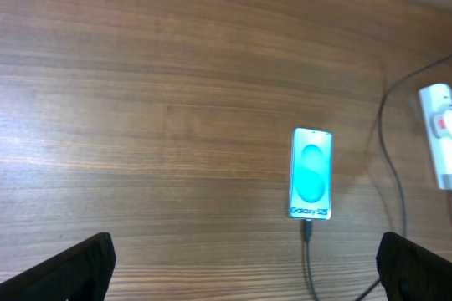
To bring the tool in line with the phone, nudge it right.
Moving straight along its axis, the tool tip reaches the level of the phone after 29 centimetres.
